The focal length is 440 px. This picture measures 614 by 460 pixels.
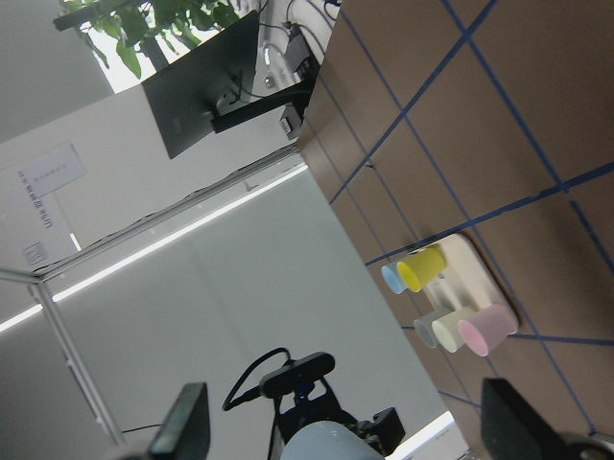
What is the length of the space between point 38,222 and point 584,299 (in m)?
2.544

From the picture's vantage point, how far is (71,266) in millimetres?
1343

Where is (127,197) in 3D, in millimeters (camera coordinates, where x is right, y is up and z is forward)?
(-1025, 162, 2451)

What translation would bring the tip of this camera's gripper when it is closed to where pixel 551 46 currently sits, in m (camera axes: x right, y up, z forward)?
(0.255, 0.262, 0.333)

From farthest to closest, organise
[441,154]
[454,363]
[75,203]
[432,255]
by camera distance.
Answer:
[75,203] > [454,363] > [432,255] > [441,154]

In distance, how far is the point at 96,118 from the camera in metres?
2.508

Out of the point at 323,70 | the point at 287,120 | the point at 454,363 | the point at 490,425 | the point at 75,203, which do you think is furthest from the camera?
the point at 75,203

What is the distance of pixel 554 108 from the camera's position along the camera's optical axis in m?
0.532

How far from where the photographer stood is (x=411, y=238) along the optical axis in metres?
1.076

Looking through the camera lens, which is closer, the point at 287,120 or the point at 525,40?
the point at 525,40

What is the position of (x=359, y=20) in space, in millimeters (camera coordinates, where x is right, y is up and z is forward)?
(85, 378, 811)

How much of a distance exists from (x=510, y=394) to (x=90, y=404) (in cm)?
137.3

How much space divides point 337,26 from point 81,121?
82.96 inches

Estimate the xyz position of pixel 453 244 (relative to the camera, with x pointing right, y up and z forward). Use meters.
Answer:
(0.287, -0.036, 0.904)

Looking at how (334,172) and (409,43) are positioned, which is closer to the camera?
(409,43)

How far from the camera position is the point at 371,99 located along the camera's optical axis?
0.912 m

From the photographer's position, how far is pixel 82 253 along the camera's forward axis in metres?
1.356

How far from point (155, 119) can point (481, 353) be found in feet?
2.947

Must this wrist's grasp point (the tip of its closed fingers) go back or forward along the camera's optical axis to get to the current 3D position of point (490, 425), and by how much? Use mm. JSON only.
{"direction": "back", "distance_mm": 21}

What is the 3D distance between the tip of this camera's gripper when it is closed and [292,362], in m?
0.349

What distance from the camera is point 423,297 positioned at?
1197 mm

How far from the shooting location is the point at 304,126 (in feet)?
4.472

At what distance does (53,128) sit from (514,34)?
8.503ft

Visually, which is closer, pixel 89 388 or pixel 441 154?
pixel 441 154

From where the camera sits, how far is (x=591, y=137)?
0.505m

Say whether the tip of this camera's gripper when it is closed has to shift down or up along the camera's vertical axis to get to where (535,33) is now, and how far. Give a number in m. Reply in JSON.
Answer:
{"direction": "up", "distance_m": 0.281}

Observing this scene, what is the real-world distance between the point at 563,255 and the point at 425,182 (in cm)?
31.1
